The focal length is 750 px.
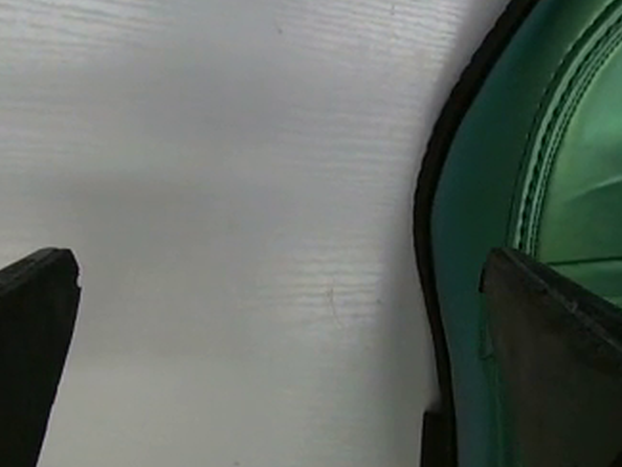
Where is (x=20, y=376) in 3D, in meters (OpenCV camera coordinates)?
(-0.047, 0.023, 0.122)

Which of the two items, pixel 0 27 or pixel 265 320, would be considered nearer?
pixel 0 27

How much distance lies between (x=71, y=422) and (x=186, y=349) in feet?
0.175

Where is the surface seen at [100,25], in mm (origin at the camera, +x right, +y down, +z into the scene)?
(-77, -76, 269)

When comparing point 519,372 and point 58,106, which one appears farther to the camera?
point 58,106

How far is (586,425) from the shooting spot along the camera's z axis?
98mm

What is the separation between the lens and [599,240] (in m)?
0.268

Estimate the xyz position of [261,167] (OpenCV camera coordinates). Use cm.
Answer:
(-2.0, -2.6, 29.5)

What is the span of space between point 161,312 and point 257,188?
0.062 meters

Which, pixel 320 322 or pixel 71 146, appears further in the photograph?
pixel 320 322

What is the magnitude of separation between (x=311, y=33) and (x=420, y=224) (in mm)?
89

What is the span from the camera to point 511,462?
0.891 feet

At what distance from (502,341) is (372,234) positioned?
175mm

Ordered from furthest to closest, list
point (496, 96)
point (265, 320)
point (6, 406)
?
point (265, 320) → point (496, 96) → point (6, 406)

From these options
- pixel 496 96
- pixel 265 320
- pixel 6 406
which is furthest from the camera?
pixel 265 320

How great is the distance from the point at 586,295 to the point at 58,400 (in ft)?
0.787

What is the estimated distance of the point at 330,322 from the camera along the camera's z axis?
12.50 inches

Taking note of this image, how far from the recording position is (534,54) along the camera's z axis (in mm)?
273

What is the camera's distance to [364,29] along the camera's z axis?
29.1cm

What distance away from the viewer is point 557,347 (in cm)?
10.7

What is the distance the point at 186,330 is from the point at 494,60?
16.1cm

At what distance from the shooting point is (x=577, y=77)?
0.867 feet

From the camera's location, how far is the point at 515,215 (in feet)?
0.894
